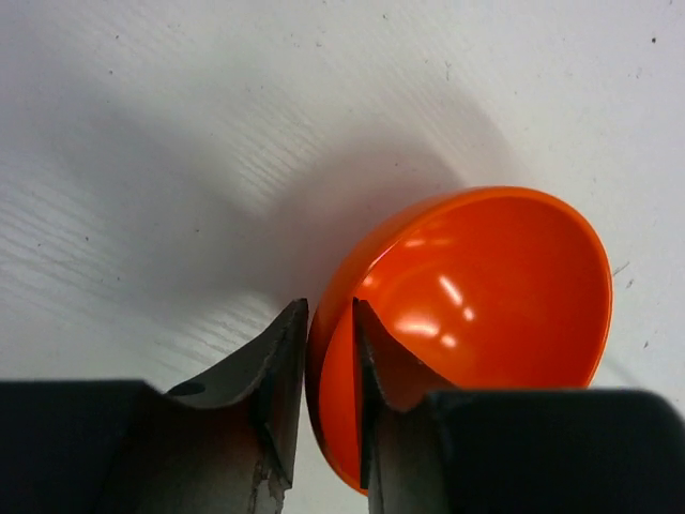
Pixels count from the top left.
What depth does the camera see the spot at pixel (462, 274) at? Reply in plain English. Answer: The spot at pixel (462, 274) has a depth from the camera of 16.6 centimeters.
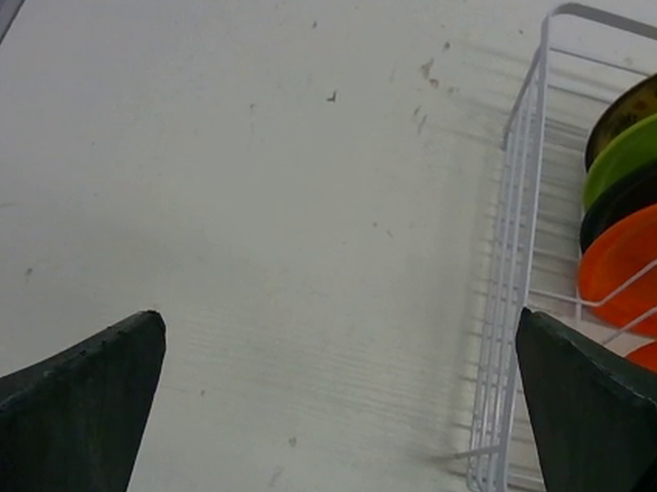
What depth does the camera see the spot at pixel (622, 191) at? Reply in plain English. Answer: The spot at pixel (622, 191) has a depth from the camera of 34.8 centimeters.
